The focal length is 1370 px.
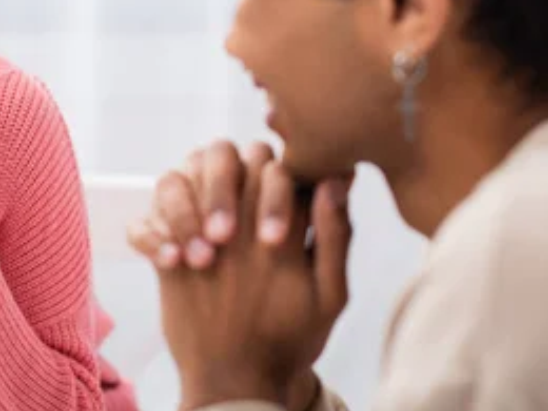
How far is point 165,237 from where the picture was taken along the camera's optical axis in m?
1.02

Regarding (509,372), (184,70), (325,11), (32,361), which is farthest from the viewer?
(184,70)

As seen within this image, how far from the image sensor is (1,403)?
1370 mm

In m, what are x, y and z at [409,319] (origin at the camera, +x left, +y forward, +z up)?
(-0.08, 0.80, -0.07)

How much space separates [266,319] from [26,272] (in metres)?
0.53

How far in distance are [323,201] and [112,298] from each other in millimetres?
1805

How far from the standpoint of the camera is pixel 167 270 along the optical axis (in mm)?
1008

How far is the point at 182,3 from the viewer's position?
2.85m

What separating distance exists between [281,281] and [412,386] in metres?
0.25

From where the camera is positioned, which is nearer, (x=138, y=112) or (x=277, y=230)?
(x=277, y=230)

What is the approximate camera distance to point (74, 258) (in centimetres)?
148

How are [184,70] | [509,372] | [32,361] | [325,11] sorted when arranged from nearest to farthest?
[509,372], [325,11], [32,361], [184,70]

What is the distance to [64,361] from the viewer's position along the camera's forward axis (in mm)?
1430

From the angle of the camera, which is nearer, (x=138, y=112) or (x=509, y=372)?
(x=509, y=372)

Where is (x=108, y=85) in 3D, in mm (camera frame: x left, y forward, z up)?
(351, 2879, 255)

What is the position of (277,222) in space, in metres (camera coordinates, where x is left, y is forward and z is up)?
(0.00, 1.00, -0.01)

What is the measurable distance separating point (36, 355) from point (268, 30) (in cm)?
59

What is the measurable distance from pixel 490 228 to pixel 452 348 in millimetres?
71

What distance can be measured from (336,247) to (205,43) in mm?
1876

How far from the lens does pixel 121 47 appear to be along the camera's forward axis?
113 inches

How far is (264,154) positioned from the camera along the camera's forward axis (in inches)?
41.4

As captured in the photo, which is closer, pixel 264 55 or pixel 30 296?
pixel 264 55

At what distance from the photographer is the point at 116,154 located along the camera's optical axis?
2899mm
